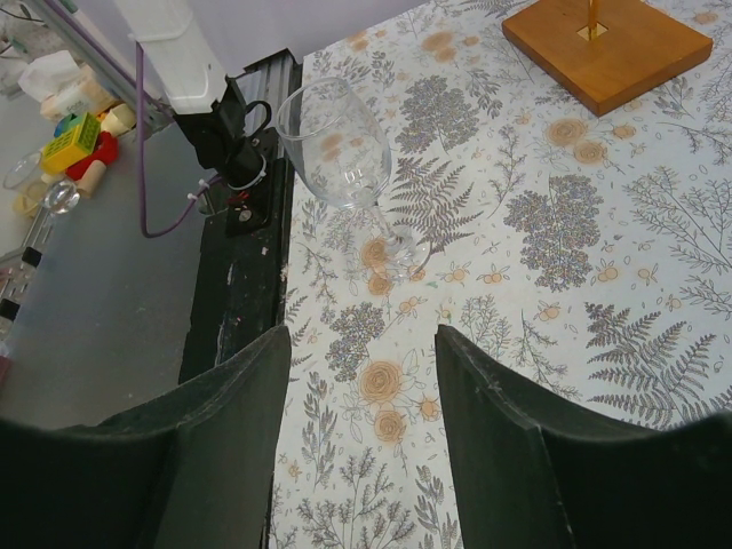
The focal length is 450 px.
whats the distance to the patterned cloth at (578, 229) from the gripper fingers 337 mm
